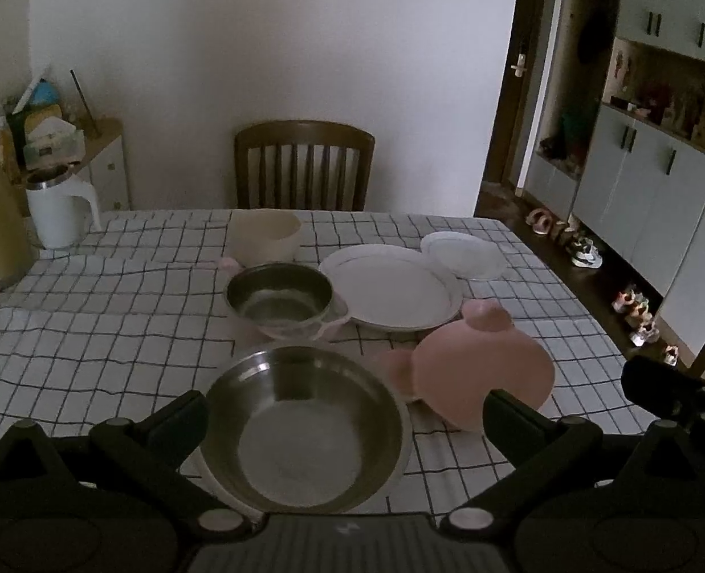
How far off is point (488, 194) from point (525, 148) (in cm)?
49.6

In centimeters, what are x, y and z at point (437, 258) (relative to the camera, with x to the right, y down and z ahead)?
(14.6, -4.8, 72.0)

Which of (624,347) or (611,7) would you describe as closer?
(624,347)

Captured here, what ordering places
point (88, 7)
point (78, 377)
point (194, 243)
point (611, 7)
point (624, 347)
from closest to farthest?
point (78, 377), point (194, 243), point (88, 7), point (624, 347), point (611, 7)

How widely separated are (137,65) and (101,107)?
193 millimetres

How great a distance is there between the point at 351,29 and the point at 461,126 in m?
0.519

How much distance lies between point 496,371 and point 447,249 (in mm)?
309

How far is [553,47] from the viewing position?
8.380 ft

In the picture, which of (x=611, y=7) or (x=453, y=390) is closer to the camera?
(x=453, y=390)

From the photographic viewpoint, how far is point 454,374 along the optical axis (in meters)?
0.484

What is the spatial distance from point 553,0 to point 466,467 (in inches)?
132.67

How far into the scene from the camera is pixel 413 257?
70.4 centimetres

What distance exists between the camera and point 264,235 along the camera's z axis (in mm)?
669

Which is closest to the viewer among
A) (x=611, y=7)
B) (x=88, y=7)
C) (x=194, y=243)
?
(x=194, y=243)

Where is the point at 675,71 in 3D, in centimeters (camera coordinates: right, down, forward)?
(198.9, -132.8, 179.6)

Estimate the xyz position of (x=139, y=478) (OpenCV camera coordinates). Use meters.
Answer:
(-0.042, 0.037, 0.069)

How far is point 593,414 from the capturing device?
17.75 inches

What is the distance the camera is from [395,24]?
3.883 ft

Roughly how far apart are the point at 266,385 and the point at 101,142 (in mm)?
1104

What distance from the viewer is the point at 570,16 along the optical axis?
7.877 ft

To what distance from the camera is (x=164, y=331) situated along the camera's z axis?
1.628 ft

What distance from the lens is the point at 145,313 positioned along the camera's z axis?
51.7 cm

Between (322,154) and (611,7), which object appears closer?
(322,154)
